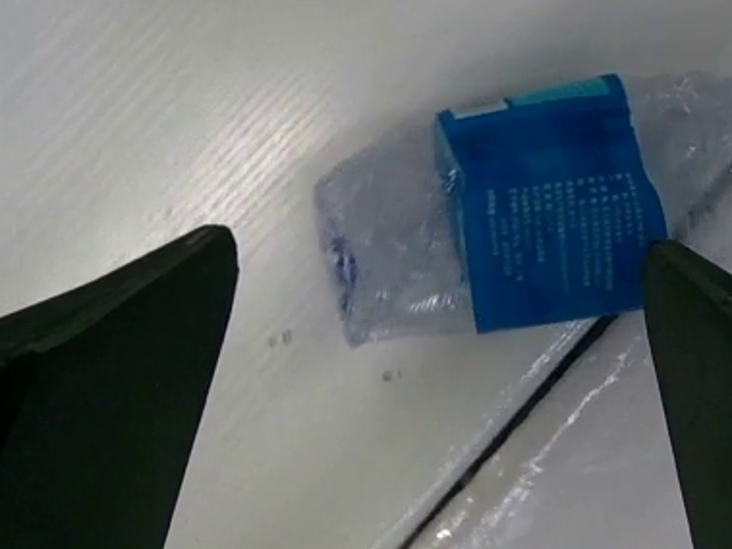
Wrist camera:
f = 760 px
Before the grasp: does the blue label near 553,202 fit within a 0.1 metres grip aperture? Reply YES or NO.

YES

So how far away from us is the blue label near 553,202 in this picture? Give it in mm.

226 millimetres

